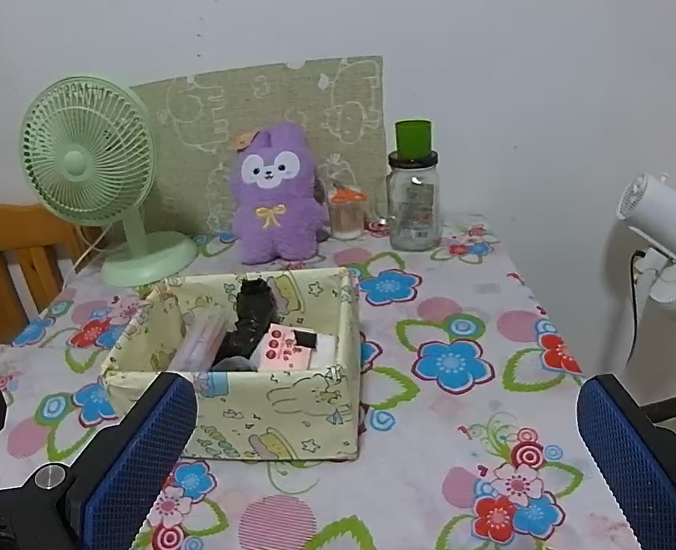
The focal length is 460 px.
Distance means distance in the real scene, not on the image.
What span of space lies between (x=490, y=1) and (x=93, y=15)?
67.8 cm

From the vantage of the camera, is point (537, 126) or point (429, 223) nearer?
point (429, 223)

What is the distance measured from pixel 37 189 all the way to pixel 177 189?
0.272m

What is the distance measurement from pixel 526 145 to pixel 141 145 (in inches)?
24.23

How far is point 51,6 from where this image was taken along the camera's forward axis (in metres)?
0.613

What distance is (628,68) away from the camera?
645mm

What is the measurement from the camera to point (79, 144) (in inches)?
20.25

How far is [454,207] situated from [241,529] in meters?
0.639

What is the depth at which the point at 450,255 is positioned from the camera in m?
0.643

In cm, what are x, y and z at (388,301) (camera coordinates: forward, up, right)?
(55.6, -3.2, 6.1)

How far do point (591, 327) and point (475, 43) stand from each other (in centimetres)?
64.6

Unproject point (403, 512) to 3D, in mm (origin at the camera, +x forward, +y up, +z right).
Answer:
(300, -173, 43)

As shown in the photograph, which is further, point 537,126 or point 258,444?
point 537,126

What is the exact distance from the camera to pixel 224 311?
17.81 inches

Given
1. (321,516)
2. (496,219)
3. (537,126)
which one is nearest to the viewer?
(321,516)

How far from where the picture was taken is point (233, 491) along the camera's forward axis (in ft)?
1.080

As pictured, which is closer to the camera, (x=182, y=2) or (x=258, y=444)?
(x=258, y=444)

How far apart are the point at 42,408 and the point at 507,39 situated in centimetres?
83.5

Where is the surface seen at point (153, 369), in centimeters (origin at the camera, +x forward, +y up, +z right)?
(39.2, -8.6, -16.9)

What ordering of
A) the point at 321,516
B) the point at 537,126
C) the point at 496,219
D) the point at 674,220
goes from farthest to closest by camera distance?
the point at 496,219
the point at 537,126
the point at 674,220
the point at 321,516

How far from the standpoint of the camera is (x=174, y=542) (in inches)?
11.34

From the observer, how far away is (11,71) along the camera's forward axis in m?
0.665

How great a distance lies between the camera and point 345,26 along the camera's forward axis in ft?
2.135
